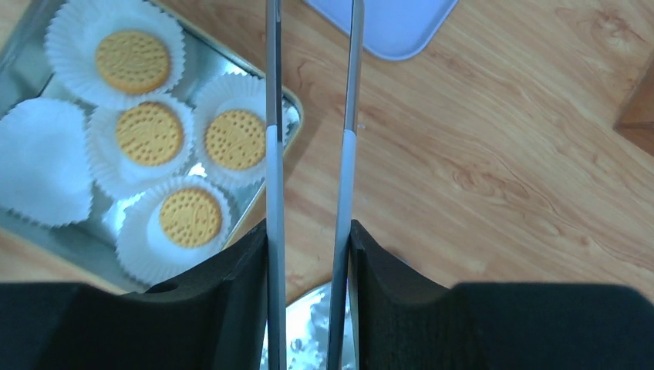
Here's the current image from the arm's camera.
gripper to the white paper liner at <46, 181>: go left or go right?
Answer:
Left
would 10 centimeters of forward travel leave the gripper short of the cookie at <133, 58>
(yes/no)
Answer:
Yes
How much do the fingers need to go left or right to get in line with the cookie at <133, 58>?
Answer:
Left 13.4 centimeters
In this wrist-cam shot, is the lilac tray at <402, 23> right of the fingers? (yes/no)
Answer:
Yes
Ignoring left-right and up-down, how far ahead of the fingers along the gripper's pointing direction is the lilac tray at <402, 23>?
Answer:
20.4 centimeters
